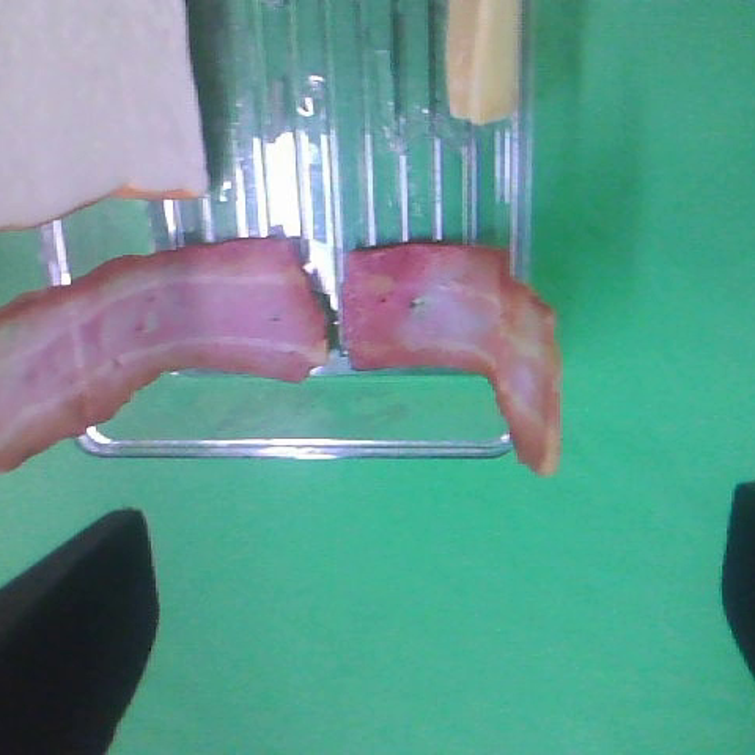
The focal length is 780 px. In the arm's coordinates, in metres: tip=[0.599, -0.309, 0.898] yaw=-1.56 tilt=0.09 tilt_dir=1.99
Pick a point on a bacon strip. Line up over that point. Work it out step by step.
Bacon strip: at (49, 365)
Where the gripper would land: (453, 270)
Error right in the image ≈ -0.108 m
Error up in the image ≈ -0.014 m
Image right, in the arm's axes = (cos(yaw), sin(yaw)) = (cos(-1.56), sin(-1.56)) = (0.011, -1.000)
Image up, in the arm's axes = (-sin(yaw), cos(yaw)) = (1.000, 0.011)
Move = error right × image right + error up × image up = -0.108 × (0.011, -1.000) + (-0.014) × (1.000, 0.011) = (-0.015, 0.108) m
Goal = tip + move = (0.599, -0.309) + (-0.015, 0.108) = (0.584, -0.201) m
Length of the move = √((-0.015)² + 0.108²) = 0.109 m
Lined up before moving (within 0.02 m)? 0.109 ≥ 0.02, so no
